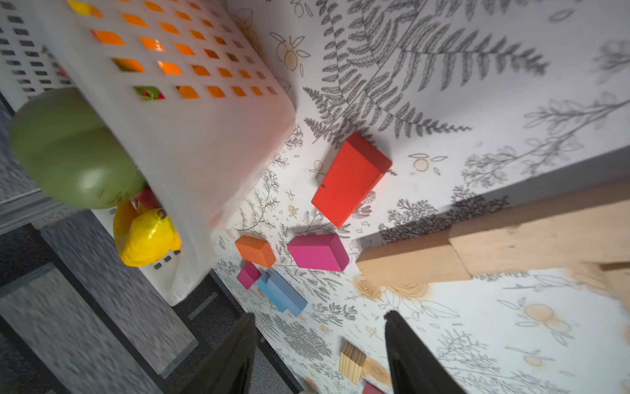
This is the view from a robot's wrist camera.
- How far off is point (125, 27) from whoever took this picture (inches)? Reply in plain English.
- The camera is separated from point (125, 27) by 3.1 inches.
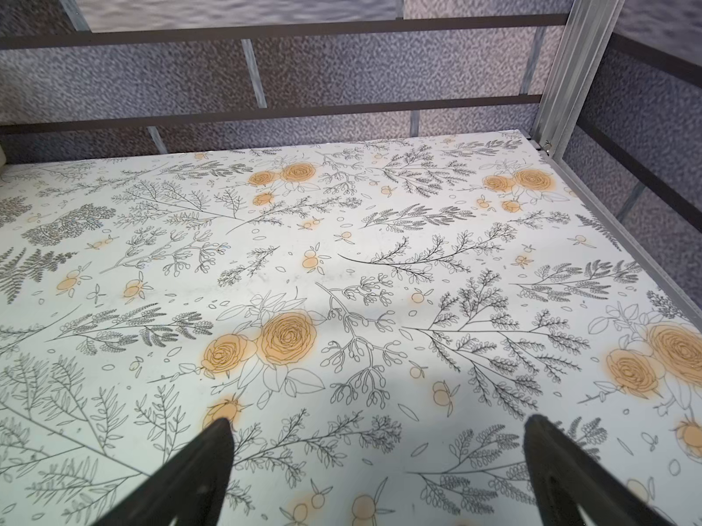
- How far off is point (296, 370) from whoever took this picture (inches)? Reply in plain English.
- The camera is separated from point (296, 370) by 7.6 inches.
